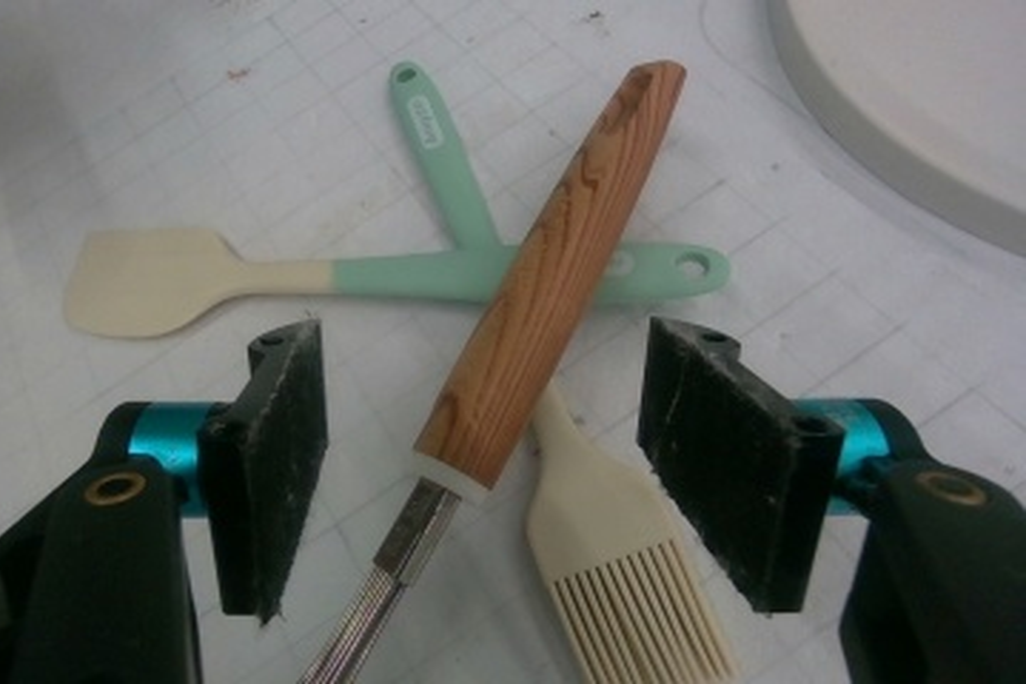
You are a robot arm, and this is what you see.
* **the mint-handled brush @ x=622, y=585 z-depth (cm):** 13.3
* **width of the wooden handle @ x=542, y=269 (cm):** 1.9
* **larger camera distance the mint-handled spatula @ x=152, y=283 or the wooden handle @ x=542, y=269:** mint-handled spatula
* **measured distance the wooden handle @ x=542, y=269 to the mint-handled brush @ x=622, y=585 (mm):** 71
